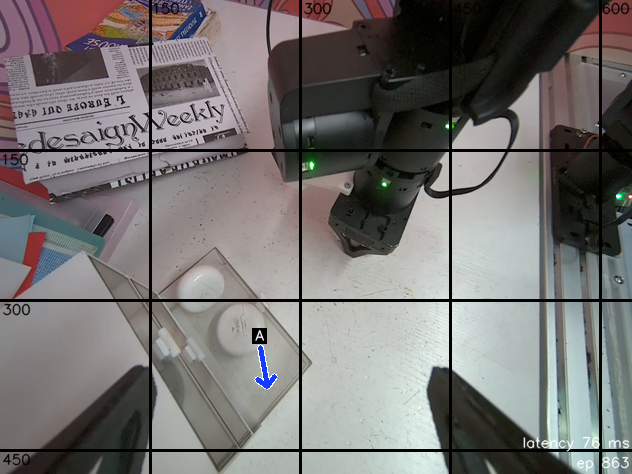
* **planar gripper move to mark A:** left 36 mm and down 166 mm
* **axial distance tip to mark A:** 113 mm
